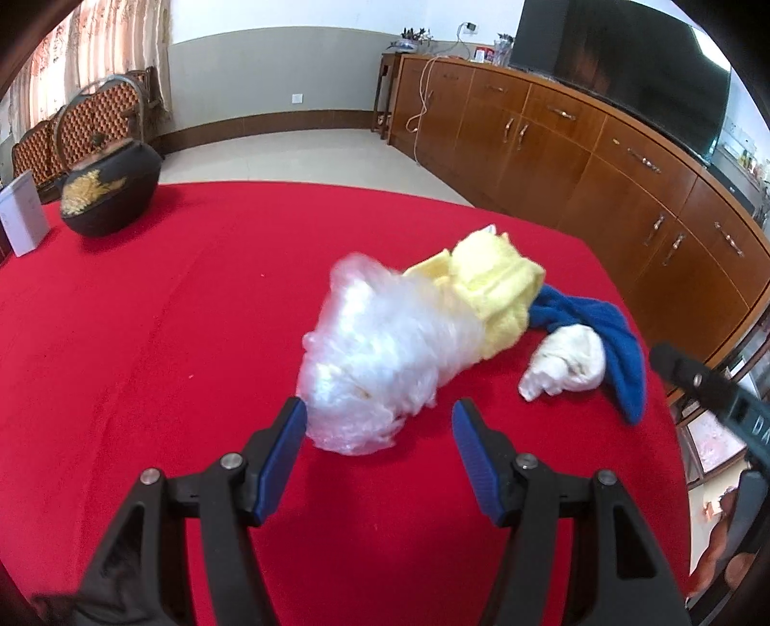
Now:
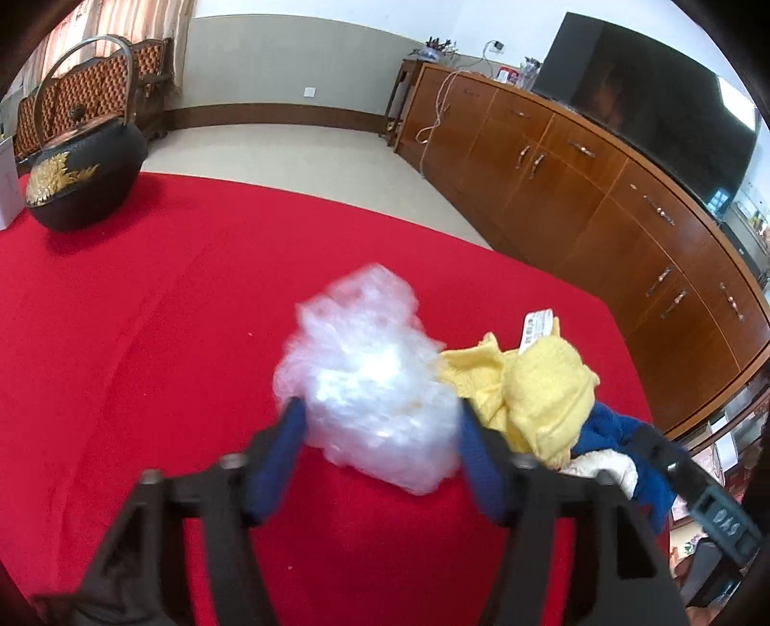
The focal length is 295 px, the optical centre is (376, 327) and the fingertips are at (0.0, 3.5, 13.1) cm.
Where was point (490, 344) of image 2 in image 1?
[443, 253]
